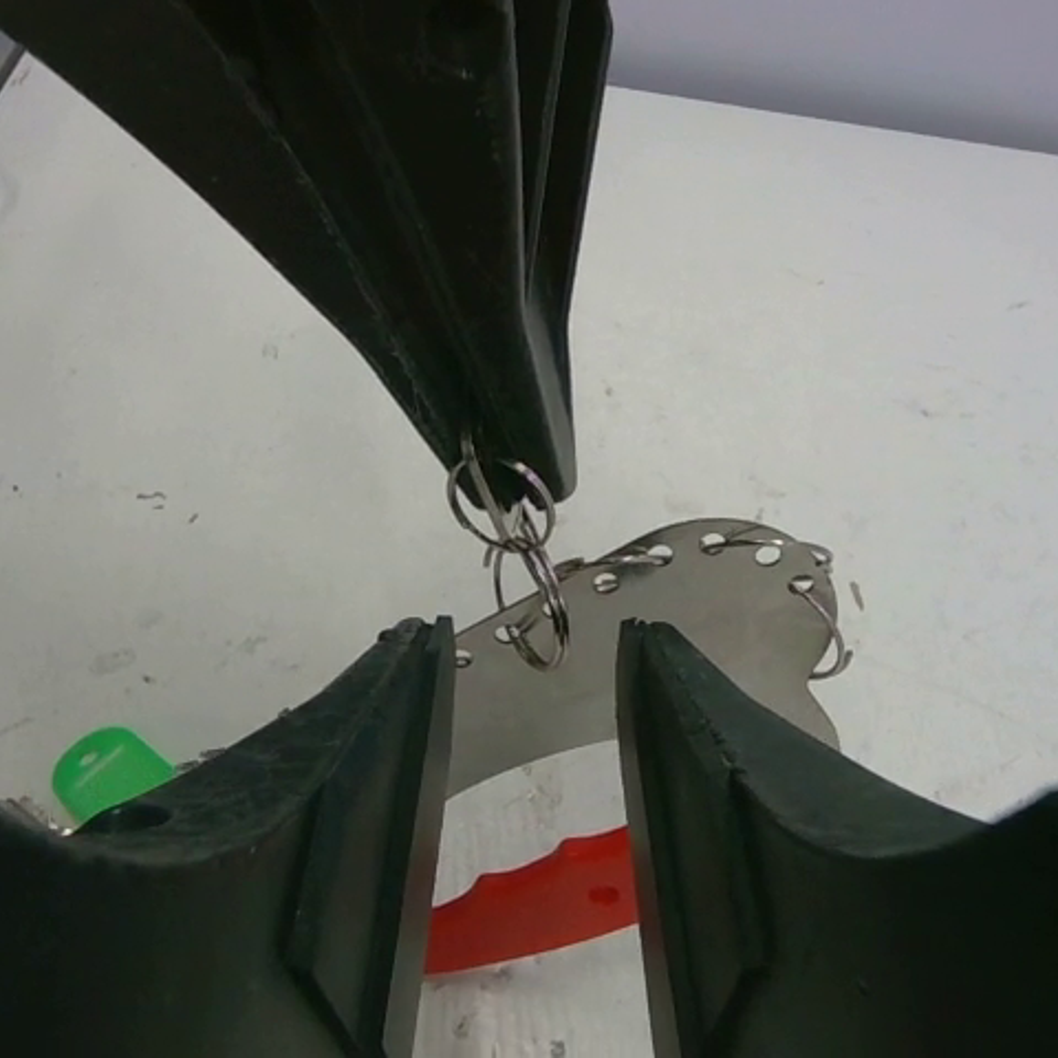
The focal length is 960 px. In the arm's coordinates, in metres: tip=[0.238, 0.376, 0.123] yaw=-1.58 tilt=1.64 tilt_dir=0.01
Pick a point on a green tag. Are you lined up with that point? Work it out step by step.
Green tag: pixel (109, 770)
Where the gripper would land if it went straight down: (517, 692)
Offset right in the image ≈ -0.084 m
Offset up in the image ≈ 0.028 m (measured in the arm's xy plane; from this camera angle, the point appears below the landing spot)
Image right, in the arm's axes = (cos(yaw), sin(yaw)) = (cos(-1.58), sin(-1.58)) = (-0.009, -1.000)
Image up, in the arm's axes = (-sin(yaw), cos(yaw)) = (1.000, -0.009)
Move = offset right * image right + offset up * image up = -0.084 * (-0.009, -1.000) + 0.028 * (1.000, -0.009) = (0.029, 0.084) m
New position = tip + move = (0.238, 0.376) + (0.029, 0.084) = (0.267, 0.460) m
Distance to move = sqrt(0.029^2 + 0.084^2) = 0.089 m
Lined up (within 0.02 m)? 0.089 >= 0.02, so no
